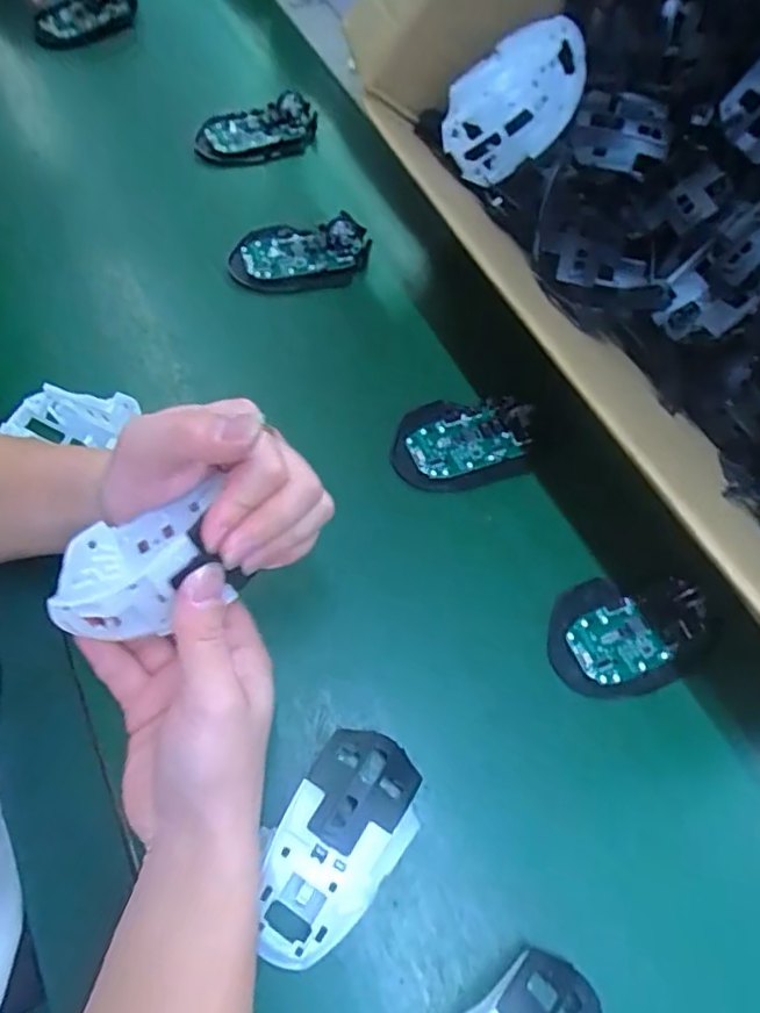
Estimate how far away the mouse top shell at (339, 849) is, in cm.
35.1
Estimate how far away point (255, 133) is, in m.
0.610
